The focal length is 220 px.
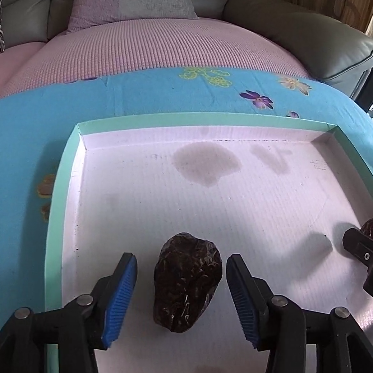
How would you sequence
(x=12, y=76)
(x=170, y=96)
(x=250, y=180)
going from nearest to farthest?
(x=250, y=180), (x=170, y=96), (x=12, y=76)

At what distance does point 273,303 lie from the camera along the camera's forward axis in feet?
0.231

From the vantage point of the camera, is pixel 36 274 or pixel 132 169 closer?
pixel 36 274

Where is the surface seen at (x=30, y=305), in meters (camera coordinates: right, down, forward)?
(-0.104, 0.078, 0.104)

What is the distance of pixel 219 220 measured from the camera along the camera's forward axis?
157 mm

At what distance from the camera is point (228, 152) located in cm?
20.0

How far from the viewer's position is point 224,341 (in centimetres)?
10.7

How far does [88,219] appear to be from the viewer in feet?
0.476

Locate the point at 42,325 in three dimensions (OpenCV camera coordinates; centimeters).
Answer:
(-5.4, 5.2, 5.8)

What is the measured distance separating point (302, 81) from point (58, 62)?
0.472 metres

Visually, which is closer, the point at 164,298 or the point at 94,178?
the point at 164,298

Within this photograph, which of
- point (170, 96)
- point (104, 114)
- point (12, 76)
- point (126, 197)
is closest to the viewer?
point (126, 197)

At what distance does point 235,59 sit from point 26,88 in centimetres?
39.6

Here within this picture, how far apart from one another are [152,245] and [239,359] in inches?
3.73

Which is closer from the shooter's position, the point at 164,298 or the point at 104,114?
the point at 164,298

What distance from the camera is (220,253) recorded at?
14.2 centimetres

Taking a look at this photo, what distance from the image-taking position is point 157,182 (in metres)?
0.171

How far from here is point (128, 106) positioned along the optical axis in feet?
0.764

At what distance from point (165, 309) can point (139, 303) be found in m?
0.024

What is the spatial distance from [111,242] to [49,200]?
69 millimetres

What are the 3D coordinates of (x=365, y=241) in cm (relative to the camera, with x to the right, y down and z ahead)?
(14.7, 4.2, 13.2)

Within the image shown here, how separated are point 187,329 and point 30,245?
12.4 cm

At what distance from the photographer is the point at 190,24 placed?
488 mm
